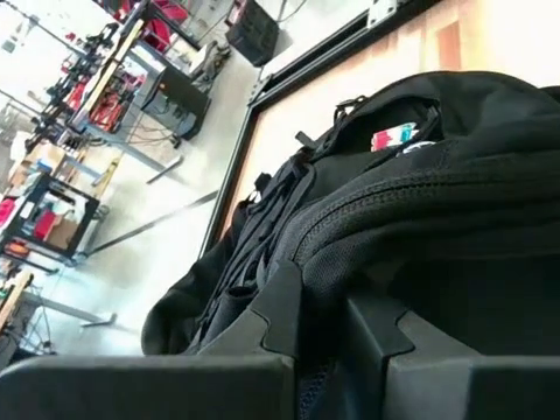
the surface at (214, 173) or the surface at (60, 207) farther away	the surface at (60, 207)
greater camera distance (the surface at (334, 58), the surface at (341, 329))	the surface at (334, 58)
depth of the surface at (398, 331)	66 millimeters
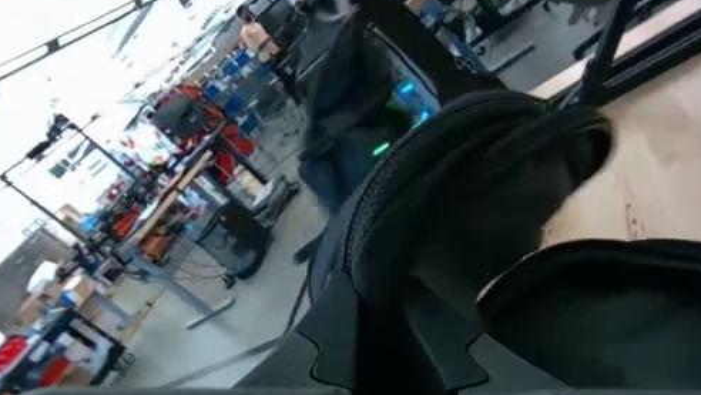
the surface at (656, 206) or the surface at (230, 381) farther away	the surface at (230, 381)
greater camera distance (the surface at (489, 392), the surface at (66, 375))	the surface at (66, 375)
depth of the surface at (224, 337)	3383 millimeters
